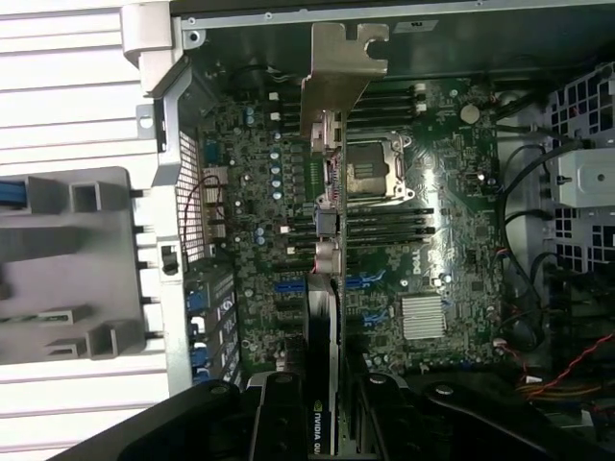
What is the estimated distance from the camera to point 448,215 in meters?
0.398

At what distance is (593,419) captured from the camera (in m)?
0.303

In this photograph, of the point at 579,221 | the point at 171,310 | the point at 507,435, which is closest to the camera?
the point at 507,435

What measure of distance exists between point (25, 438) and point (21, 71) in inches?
16.23

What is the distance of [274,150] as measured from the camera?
393 mm

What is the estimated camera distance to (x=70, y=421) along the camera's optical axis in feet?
1.400

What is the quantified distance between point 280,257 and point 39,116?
309 millimetres

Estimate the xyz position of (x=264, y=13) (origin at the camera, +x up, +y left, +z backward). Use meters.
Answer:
(0.144, 0.027, -0.244)

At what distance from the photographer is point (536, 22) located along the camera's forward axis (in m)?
0.273

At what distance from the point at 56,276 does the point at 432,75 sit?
45.8 cm

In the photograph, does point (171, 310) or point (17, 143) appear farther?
point (17, 143)

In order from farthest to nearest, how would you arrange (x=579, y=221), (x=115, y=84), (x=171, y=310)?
(x=115, y=84) → (x=579, y=221) → (x=171, y=310)

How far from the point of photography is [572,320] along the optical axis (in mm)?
331

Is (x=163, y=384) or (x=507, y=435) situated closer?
(x=507, y=435)

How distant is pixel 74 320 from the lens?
0.394 m

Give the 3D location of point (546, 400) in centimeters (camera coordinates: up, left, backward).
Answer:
(-14.6, -21.1, -32.9)

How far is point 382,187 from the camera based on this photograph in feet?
1.292

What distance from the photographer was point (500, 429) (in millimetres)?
82

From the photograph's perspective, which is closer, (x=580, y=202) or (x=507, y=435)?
(x=507, y=435)

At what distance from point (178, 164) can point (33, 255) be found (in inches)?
7.70

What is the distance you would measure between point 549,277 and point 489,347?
0.316 feet

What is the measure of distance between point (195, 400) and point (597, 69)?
42.8cm

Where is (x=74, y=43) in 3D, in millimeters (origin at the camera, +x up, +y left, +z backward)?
(209, 254, -408)
